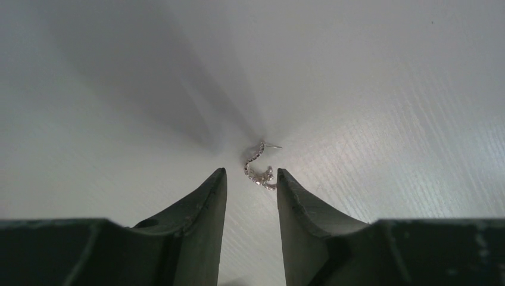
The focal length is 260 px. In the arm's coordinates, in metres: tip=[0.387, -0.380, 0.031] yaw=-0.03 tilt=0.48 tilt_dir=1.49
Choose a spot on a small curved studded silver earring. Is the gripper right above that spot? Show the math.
Small curved studded silver earring: at (262, 178)
Going straight down, the gripper lands at: (250, 162)
Gap right in the image ≈ 0.007 m
Gap up in the image ≈ -0.013 m
Image right, in the arm's axes = (cos(yaw), sin(yaw)) = (cos(-0.03), sin(-0.03)) = (1.000, -0.030)
Image up, in the arm's axes = (-sin(yaw), cos(yaw)) = (0.030, 1.000)
Move = gap right × image right + gap up × image up = 0.007 × (1.000, -0.030) + (-0.013) × (0.030, 1.000) = (0.007, -0.013) m
Goal = tip + move = (0.387, -0.380) + (0.007, -0.013) = (0.394, -0.393) m
Distance to move = √(0.007² + (-0.013)²) = 0.015 m
Lined up (within 0.02 m)? 0.015 < 0.02, so yes
